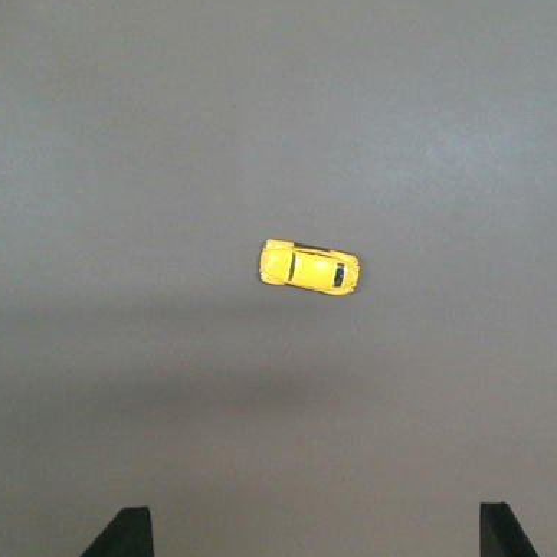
In this picture, the yellow beetle car is left of the gripper or right? Use a full sentence. To reach the yellow beetle car, the hand has to go left.
Moving forward 10 inches along where it's aimed, does the hand stay short of the yellow beetle car? Return a boolean. true
